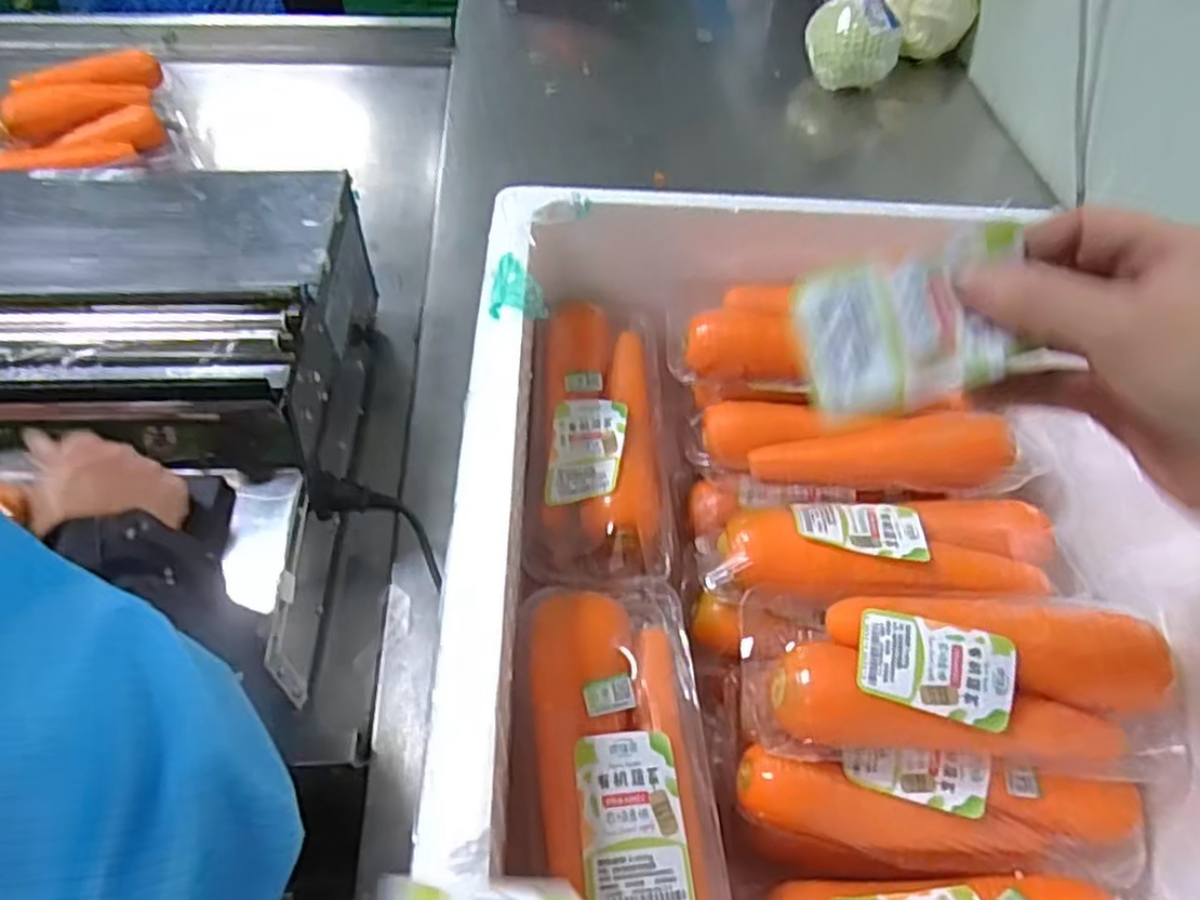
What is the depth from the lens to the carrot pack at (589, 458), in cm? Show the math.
Opposite edges: (591, 302), (591, 582)
Actual span across the line of sight ≈ 19.2 cm
Span in pixels = 582 − 302 = 280 px
Focal length ≈ 780 px
Distance from the camera = focal length × actual span / span in pixels = 780 × 19.2 / 280 = 53.5 cm
